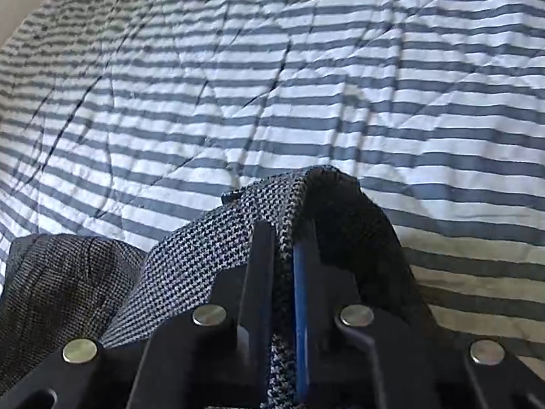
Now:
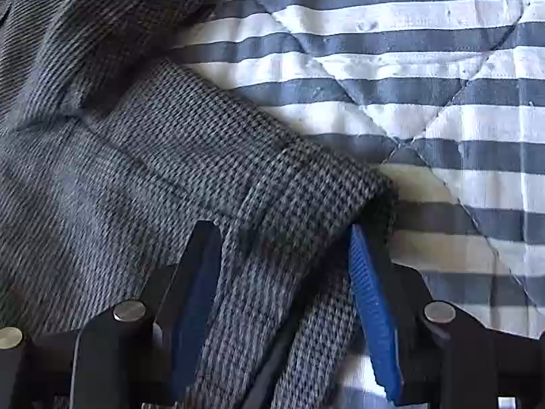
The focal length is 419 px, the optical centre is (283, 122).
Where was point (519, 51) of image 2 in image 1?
out of view
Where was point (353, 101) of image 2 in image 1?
out of view
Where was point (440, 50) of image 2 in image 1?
out of view
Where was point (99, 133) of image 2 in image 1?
out of view
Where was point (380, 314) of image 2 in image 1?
on the gripper
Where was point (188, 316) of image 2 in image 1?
on the gripper
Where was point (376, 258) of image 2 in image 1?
on the gripper
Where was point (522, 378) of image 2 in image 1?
on the gripper
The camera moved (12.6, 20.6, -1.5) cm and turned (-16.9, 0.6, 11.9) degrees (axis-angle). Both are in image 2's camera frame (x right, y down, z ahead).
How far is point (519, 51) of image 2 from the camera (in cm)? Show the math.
In image 1: out of view, so can't triangulate
Estimated depth ≈ 12.3 cm
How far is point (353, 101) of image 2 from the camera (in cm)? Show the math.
In image 1: out of view, so can't triangulate
Estimated depth ≈ 14.5 cm
